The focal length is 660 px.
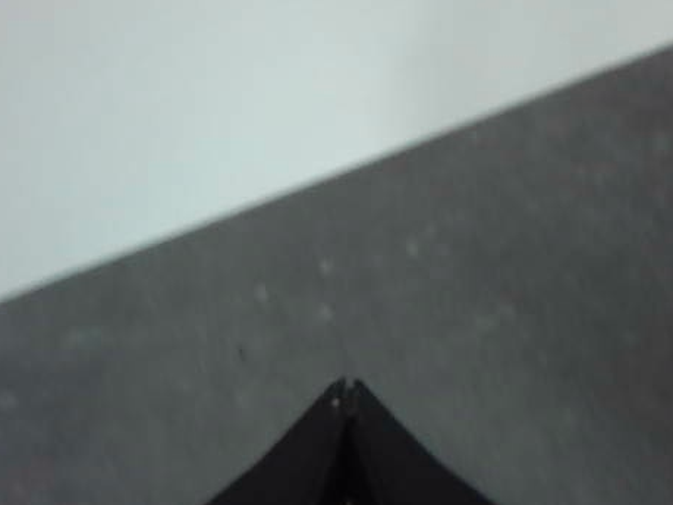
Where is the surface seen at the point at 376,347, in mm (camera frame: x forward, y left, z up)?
(508, -30, -73)

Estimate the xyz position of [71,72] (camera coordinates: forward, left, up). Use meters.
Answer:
(0.684, 0.268, 0.181)

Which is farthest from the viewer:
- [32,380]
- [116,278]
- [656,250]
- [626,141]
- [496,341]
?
[116,278]

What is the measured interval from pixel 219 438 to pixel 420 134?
473 millimetres

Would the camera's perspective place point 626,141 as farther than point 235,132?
No

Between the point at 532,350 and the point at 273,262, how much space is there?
29.4cm

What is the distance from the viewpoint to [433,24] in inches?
29.68

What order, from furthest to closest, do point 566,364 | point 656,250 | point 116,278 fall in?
point 116,278 > point 656,250 > point 566,364

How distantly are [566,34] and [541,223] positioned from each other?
12.99 inches

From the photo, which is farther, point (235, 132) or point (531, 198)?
point (235, 132)

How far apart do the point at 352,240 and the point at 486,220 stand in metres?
0.131

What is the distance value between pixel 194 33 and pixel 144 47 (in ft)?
0.173

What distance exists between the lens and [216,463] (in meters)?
0.454

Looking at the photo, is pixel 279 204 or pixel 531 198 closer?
pixel 531 198

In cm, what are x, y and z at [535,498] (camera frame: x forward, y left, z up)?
(36.0, -10.9, -13.4)

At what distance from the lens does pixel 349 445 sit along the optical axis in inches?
4.33

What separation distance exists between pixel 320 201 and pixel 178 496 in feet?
1.297

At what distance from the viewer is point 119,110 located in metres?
0.711

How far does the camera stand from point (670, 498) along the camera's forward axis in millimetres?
339

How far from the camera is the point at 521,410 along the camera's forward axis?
41.6cm

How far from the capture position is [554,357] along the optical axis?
1.458 feet

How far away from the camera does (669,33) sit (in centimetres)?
82.9

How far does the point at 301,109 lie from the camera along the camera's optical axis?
2.494 ft
